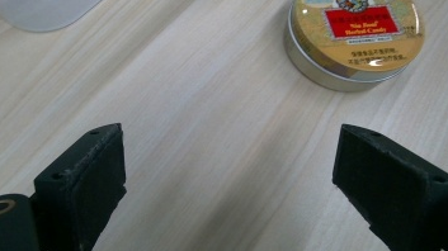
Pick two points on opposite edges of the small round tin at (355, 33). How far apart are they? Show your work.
Physical size ~ 6.6 cm
Opposite edges: (293, 2), (410, 60)
Size in the image = sqrt((410 - 293)**2 + (60 - 2)**2) = 131 px
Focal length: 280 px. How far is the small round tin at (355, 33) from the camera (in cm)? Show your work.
Distance from the camera = focal length * physical size / size in the image = 280 * 6.6 / 131 = 14.1 cm
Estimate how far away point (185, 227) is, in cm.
12.9
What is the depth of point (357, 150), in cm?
8.5
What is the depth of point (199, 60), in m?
0.162
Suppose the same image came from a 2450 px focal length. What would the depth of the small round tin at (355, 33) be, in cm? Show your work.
Distance from the camera = focal length * physical size / size in the image = 2450 * 6.6 / 131 = 123.4 cm
